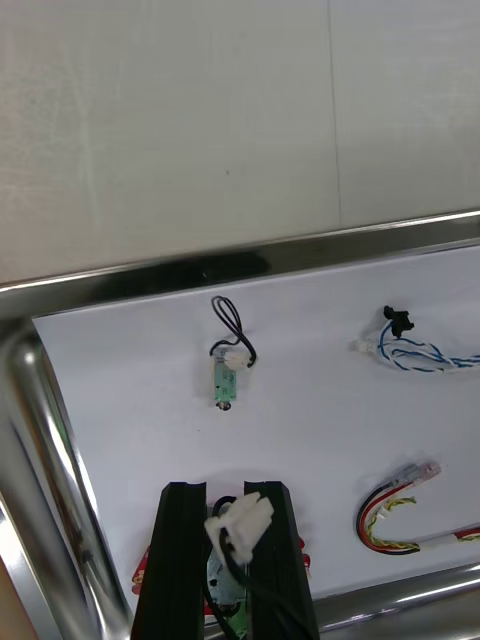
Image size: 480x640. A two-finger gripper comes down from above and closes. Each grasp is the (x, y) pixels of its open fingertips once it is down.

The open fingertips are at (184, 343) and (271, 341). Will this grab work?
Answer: No

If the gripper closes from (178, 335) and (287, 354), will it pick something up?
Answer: No

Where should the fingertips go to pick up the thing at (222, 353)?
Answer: [[186, 373], [270, 367]]

